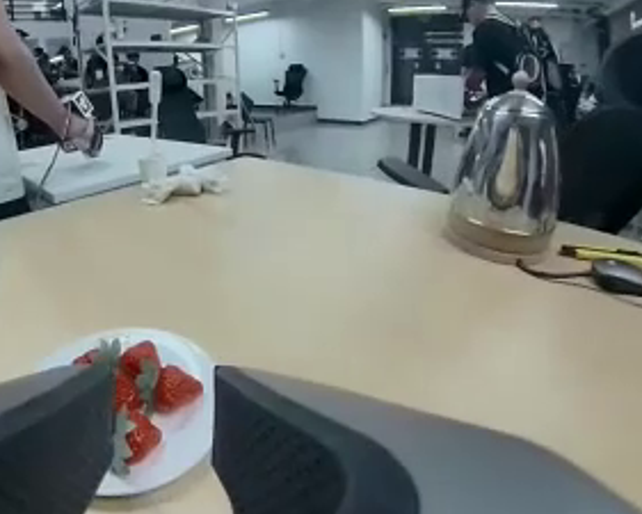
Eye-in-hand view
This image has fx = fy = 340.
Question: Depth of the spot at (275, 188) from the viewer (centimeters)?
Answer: The camera is 70.5 centimeters from the spot at (275, 188).

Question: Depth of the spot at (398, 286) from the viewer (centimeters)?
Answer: The camera is 41.9 centimeters from the spot at (398, 286).

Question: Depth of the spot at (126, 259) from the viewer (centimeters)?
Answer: The camera is 39.8 centimeters from the spot at (126, 259).

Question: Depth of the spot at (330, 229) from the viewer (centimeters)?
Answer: The camera is 54.4 centimeters from the spot at (330, 229).

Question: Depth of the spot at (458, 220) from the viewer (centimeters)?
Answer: The camera is 52.3 centimeters from the spot at (458, 220).

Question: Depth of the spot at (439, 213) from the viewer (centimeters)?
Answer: The camera is 63.6 centimeters from the spot at (439, 213).

